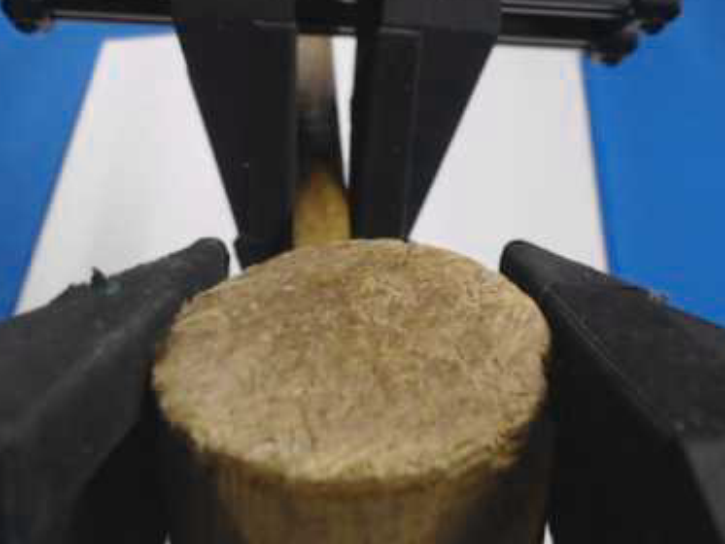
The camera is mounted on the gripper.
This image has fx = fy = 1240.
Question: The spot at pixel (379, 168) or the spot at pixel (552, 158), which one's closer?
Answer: spot at pixel (379, 168)

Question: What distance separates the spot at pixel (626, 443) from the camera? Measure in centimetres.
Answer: 11.0

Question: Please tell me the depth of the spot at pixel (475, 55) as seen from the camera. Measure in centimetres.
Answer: 21.8

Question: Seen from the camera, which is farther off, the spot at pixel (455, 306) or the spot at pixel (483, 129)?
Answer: spot at pixel (483, 129)

